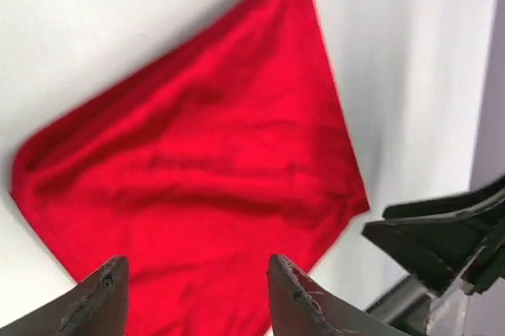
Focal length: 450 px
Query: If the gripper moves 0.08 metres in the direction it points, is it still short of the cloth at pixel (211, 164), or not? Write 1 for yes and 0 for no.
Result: 1
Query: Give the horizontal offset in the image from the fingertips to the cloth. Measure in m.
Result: 0.01 right
